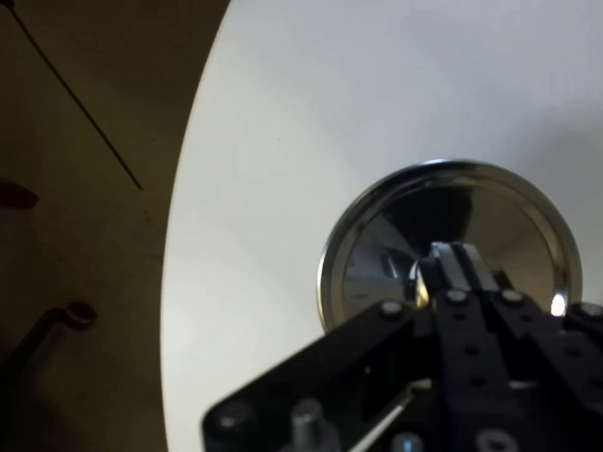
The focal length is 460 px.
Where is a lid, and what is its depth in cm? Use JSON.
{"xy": [448, 199], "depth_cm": 18.6}
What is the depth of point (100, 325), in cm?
116.2
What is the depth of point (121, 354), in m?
1.158
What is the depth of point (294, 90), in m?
0.266
